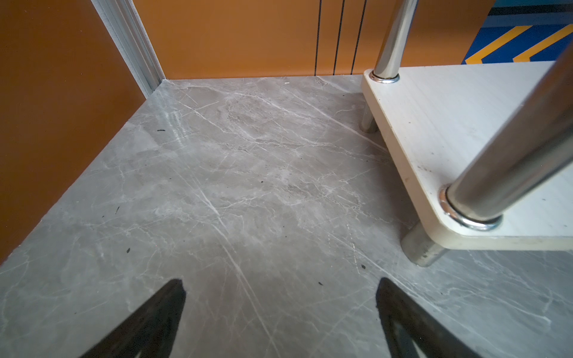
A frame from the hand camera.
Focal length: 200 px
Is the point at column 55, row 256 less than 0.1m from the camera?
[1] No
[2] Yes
[1] No
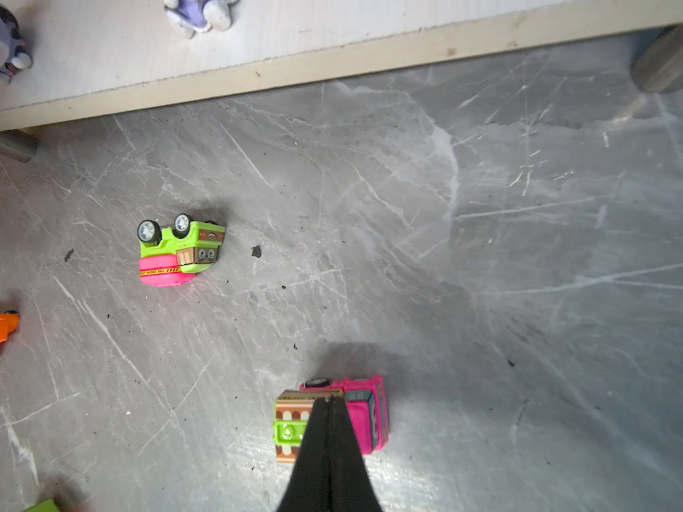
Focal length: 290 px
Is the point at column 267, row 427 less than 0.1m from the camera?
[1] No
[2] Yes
[1] No
